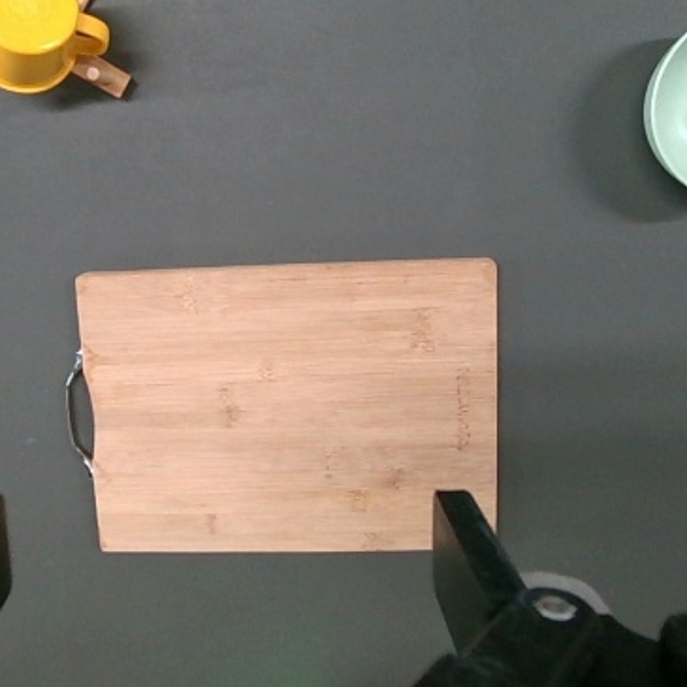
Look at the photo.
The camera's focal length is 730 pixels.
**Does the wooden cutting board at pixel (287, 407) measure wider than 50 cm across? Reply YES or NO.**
NO

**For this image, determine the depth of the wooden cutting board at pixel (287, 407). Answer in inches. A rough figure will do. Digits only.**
23

